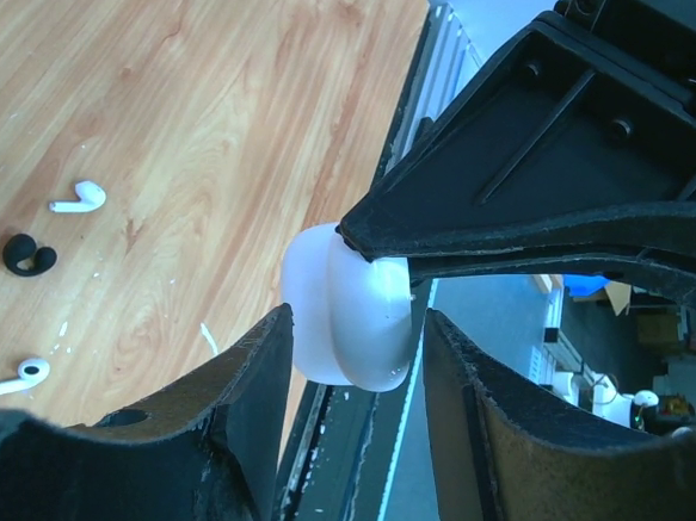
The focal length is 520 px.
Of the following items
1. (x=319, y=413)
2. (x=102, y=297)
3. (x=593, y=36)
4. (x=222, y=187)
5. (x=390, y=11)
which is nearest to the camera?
(x=593, y=36)

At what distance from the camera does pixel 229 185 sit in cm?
42.0

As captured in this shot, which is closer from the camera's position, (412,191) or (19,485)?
(19,485)

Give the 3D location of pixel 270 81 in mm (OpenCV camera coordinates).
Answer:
(-69, -160, 461)

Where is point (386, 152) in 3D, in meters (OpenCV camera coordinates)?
(0.045, -0.126, 0.599)

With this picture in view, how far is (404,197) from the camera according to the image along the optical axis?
0.457 ft

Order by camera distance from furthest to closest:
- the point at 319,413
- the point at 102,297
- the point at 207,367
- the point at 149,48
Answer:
the point at 319,413 → the point at 149,48 → the point at 102,297 → the point at 207,367

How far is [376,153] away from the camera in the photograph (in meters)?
0.581

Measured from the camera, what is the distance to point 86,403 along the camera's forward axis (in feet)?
1.061

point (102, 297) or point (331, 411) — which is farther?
point (331, 411)

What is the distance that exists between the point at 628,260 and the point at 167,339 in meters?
0.310

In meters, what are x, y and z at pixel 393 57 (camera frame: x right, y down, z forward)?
(0.055, -0.246, 0.622)

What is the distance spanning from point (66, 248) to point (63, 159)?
0.056 metres

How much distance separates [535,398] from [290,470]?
0.407 metres

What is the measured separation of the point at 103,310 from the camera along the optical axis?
0.335 m

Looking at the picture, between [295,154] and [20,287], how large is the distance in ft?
0.836

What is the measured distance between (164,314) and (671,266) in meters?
0.317

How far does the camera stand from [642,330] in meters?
4.184

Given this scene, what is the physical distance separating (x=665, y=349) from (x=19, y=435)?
4.937 m

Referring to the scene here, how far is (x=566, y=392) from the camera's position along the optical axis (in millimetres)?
953

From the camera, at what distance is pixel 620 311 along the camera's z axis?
355.8cm

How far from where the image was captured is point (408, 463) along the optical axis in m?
0.580
